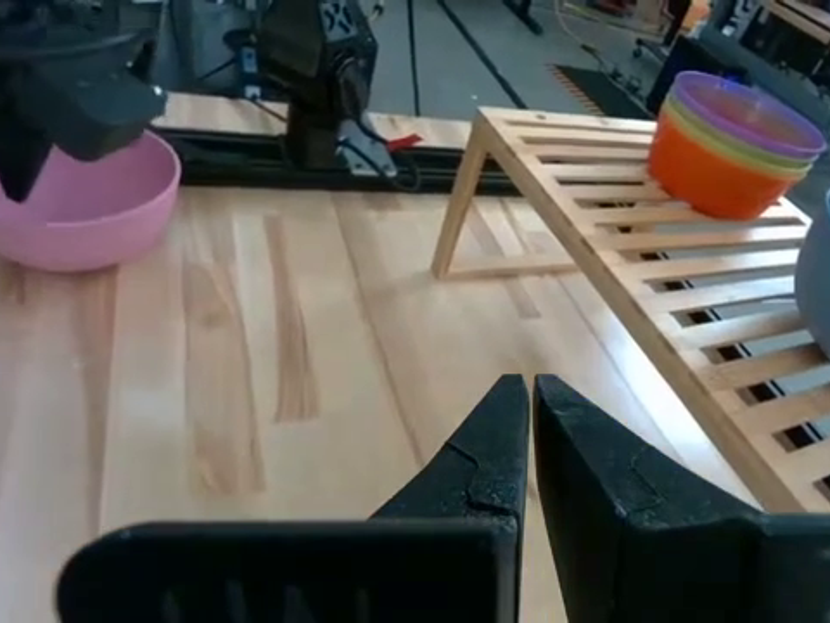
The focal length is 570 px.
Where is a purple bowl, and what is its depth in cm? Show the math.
Position in the image: (768, 118)
Endpoints: (673, 83), (826, 148)
Span in the image = √((826 − 673)² + (148 − 83)²) = 166 px
Physical span ≈ 11.9 cm
Depth = focal length × physical span / span in the image = 570 × 11.9 / 166 = 40.9 cm
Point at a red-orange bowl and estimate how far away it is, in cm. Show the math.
Position in the image: (728, 191)
Endpoints: (651, 148), (769, 205)
Span in the image = √((769 − 651)² + (205 − 148)²) = 131 px
Physical span ≈ 9.5 cm
Depth = focal length × physical span / span in the image = 570 × 9.5 / 131 = 41.3 cm
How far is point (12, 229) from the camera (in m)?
0.357
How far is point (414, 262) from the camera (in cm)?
55.1
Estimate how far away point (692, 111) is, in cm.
38.9
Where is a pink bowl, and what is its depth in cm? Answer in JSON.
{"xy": [121, 191], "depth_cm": 46.6}
